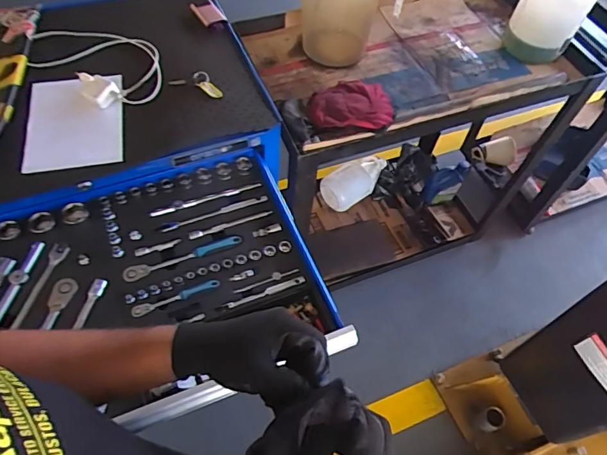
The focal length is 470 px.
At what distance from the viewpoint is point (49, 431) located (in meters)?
0.289

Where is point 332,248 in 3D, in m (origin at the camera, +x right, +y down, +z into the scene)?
(0.109, 0.081, 1.747)

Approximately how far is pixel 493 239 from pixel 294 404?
5.658 ft

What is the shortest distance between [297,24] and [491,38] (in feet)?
1.736

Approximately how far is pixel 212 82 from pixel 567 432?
857 millimetres

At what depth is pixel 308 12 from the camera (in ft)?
3.607

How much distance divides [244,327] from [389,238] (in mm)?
1413

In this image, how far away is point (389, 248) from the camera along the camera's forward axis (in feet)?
5.816

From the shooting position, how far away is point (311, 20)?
1.135m

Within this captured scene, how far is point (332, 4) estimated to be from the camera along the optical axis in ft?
3.468

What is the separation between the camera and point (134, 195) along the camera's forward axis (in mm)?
826

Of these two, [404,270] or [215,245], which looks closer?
[215,245]

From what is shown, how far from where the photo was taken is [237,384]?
0.428m

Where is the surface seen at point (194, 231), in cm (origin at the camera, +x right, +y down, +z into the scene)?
(-18.6, 0.6, 79.7)

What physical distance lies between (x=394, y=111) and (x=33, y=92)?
2.407ft

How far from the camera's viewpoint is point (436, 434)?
4.965 ft

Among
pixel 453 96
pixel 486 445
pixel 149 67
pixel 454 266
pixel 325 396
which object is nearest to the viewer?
pixel 325 396

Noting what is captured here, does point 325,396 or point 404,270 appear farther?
point 404,270

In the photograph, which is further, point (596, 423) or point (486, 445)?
point (486, 445)

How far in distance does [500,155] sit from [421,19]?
35.24 inches

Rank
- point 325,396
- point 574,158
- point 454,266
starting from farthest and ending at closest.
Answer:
point 454,266
point 574,158
point 325,396

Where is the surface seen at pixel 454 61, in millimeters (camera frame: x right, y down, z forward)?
(396, -434, 1221)

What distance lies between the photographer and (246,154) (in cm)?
88.3
